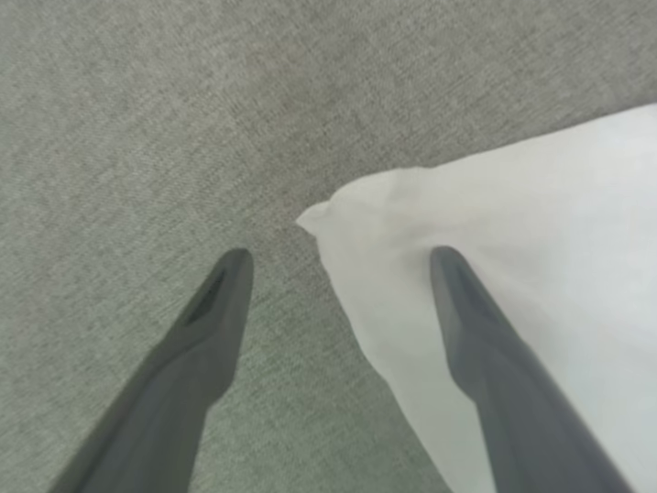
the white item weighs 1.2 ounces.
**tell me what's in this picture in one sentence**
two dark gripper fingers reach over a piece of plain white material with a pointed corner, lying on a grey surface.

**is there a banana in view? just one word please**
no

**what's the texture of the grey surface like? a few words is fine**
fine, speckled, fabric-like weave

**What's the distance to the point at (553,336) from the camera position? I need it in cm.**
11.3

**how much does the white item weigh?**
it weighs 1.2 ounces.

